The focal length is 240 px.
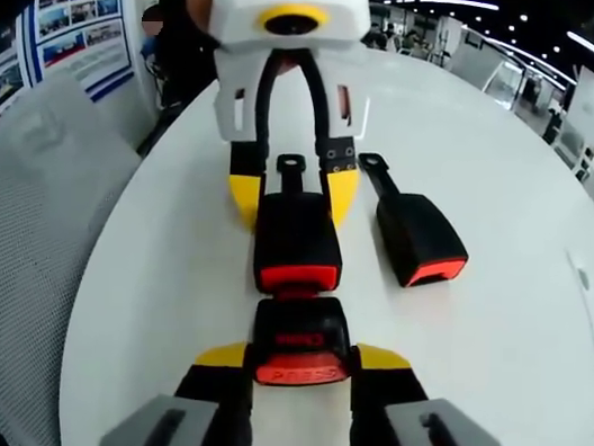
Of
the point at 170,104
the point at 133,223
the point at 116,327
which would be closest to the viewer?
the point at 116,327

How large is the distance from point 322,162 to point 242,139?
0.174 feet

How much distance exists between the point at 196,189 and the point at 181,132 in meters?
0.154

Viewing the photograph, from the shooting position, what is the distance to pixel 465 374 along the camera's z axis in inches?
4.04

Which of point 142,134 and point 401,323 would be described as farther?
point 142,134

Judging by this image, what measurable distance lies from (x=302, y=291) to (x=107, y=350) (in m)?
0.149

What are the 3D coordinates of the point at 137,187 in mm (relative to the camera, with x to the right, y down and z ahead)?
(-179, -44, 223)

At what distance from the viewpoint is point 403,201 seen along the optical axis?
169 mm

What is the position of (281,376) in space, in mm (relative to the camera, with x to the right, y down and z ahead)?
(-7, 72, 95)

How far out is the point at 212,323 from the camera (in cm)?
13.2

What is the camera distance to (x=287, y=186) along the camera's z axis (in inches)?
7.72

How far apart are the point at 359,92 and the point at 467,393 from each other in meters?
0.207

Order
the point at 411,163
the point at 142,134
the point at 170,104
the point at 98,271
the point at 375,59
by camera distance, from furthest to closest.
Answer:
the point at 142,134 → the point at 170,104 → the point at 375,59 → the point at 411,163 → the point at 98,271

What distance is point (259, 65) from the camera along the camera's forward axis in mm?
118

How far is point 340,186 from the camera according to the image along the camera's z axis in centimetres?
15.8

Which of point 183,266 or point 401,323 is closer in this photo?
point 401,323

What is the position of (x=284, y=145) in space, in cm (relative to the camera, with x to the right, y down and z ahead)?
(-1.4, -8.9, 26.3)

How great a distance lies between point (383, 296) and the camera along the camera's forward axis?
144 millimetres

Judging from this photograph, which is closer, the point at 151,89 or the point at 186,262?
the point at 186,262

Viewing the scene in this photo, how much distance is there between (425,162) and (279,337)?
0.255 metres

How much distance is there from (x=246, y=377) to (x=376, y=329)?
0.279 ft

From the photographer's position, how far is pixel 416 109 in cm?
37.9

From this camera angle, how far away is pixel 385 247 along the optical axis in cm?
17.0
